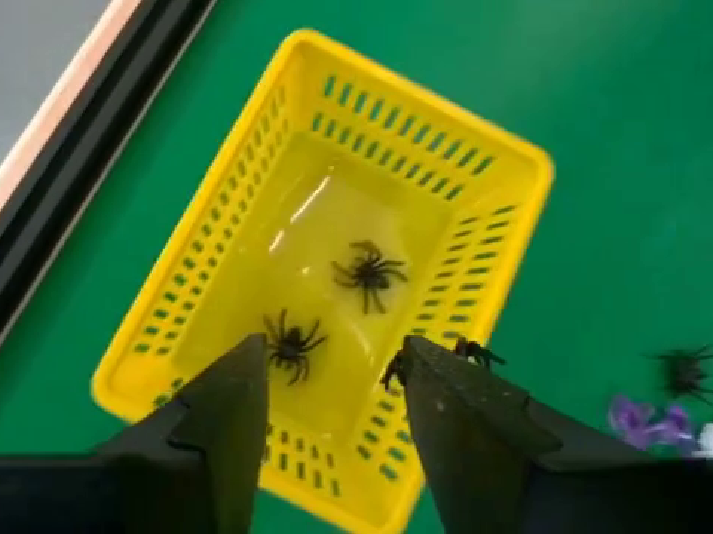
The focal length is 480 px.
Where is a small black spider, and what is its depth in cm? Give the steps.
Location: (684, 373)
Endpoints: (686, 350), (693, 395)
Apparent span = √((693 - 686)² + (395 - 350)²) = 46 px
True span ≈ 2.2 cm
Distance from the camera = focal length × true span / apparent span = 480 × 2.2 / 46 = 23.0 cm
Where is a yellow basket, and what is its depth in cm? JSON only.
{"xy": [357, 160], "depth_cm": 22.6}
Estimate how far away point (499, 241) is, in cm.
18.5
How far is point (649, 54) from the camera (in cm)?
25.5
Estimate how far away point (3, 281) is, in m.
0.20
